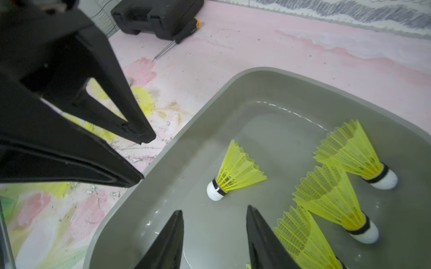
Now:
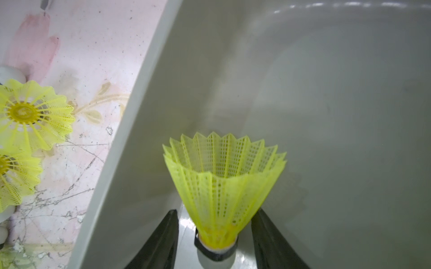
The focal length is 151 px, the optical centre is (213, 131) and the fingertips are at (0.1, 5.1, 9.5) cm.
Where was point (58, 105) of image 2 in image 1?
[144, 102]
